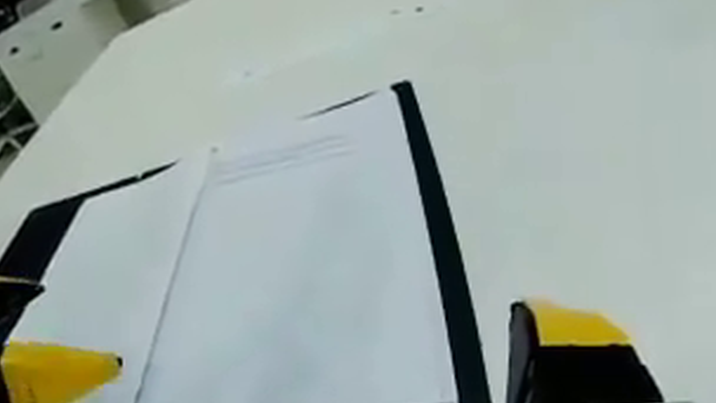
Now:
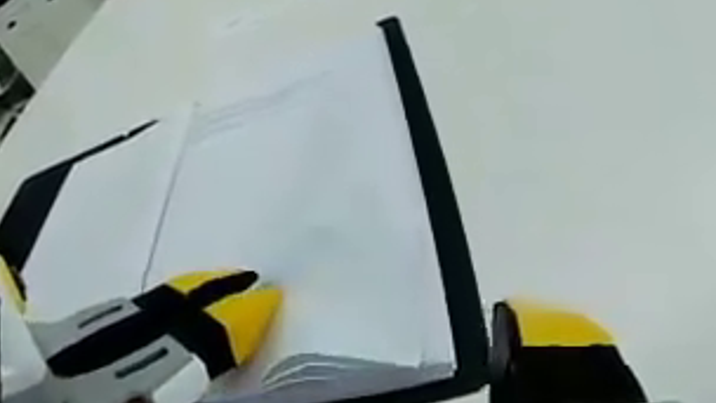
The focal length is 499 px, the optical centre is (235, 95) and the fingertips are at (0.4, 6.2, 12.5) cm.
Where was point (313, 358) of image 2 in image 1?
[318, 397]
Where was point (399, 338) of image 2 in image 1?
[402, 381]
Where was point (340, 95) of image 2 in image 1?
[354, 154]
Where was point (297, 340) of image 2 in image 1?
[304, 380]
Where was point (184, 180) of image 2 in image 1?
[201, 225]
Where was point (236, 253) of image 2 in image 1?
[249, 298]
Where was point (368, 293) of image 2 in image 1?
[375, 340]
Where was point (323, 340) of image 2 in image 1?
[330, 382]
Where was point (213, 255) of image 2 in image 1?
[227, 299]
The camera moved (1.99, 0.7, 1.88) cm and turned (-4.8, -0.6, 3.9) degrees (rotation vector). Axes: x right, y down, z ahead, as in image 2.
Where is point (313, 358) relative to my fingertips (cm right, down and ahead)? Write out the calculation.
In image 1: (318, 397)
Lens distortion: too large to triangulate
Depth by eye: about 20.1 cm
Right of the camera: about 3.5 cm
Down from the camera: about 11.8 cm
From the fingertips = (right, down, depth) - fingertips = (3.5, 11.8, 20.1) - (0.4, 6.2, 12.5) = (3.1, 5.6, 7.6) cm
Would closing now pinch that exact spot? no
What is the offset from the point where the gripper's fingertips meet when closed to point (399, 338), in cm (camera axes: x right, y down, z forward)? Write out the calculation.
In image 1: (402, 381)
Lens distortion: too large to triangulate
Depth by eye: about 18.8 cm
Right of the camera: about 7.0 cm
Down from the camera: about 10.4 cm
From the fingertips = (right, down, depth) - fingertips = (7.0, 10.4, 18.8) - (0.4, 6.2, 12.5) = (6.6, 4.2, 6.3) cm
Would closing now pinch that exact spot? no
